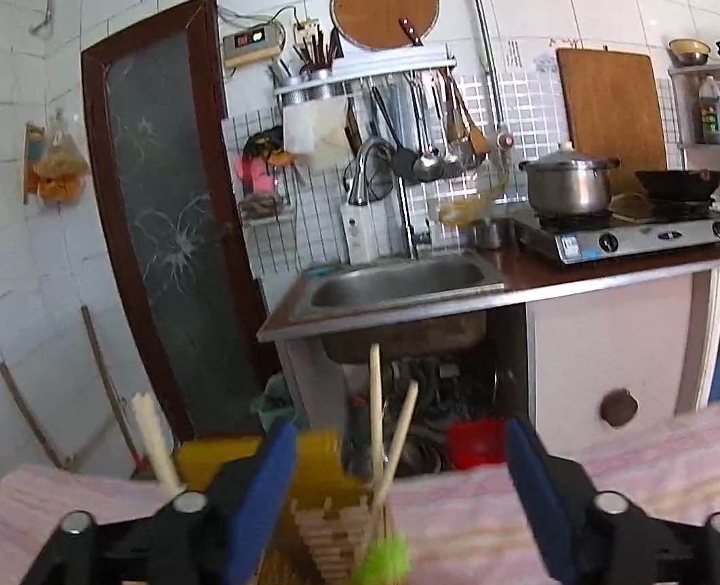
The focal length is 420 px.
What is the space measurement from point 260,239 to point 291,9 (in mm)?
856

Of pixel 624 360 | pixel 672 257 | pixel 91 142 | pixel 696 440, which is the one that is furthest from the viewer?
pixel 91 142

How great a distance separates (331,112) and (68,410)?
1.526m

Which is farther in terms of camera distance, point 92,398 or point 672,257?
point 92,398

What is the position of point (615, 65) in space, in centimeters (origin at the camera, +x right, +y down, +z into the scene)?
(94.2, -88.5, 119.5)

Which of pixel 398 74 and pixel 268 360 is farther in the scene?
pixel 268 360

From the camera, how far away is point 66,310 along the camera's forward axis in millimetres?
1485

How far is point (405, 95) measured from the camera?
1.258 m

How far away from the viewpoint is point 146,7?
123.5 centimetres

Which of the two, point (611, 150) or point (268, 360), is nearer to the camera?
point (611, 150)

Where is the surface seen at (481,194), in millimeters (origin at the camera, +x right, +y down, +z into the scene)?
(410, -339, 1360)

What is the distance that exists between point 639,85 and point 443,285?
1177mm

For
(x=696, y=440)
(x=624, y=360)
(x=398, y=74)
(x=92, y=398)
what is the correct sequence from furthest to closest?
(x=92, y=398), (x=398, y=74), (x=624, y=360), (x=696, y=440)

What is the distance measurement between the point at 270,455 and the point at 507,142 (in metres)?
1.396

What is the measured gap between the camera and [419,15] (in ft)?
3.981

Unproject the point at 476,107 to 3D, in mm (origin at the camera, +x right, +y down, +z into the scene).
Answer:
(388, -640, 1295)

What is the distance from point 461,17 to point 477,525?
150.2cm

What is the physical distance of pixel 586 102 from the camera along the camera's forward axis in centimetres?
124.7

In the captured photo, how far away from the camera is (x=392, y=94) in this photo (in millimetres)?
1258

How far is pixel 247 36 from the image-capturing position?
48.94 inches

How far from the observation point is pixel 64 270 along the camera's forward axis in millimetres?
1507

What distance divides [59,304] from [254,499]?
1864mm

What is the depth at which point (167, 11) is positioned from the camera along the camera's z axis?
1246 millimetres
